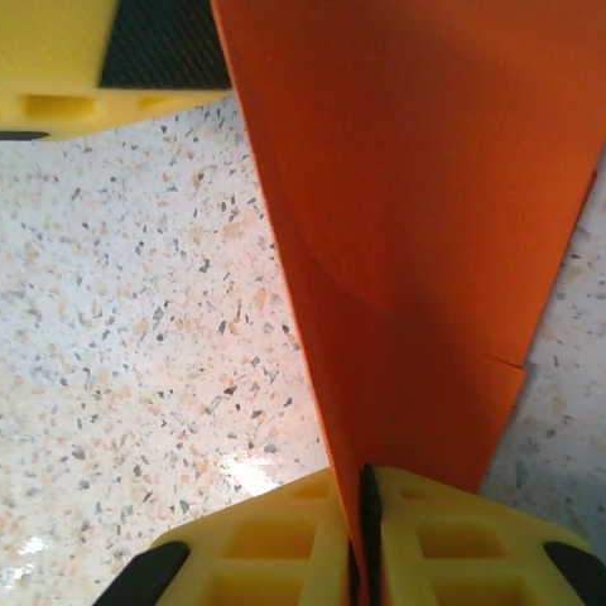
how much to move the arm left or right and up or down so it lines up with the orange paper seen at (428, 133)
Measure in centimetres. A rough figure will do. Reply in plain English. Needs 1cm to the right and 6cm up to point at the orange paper seen at (428, 133).
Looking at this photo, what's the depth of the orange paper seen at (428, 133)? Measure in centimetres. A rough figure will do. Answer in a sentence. That's 10cm.
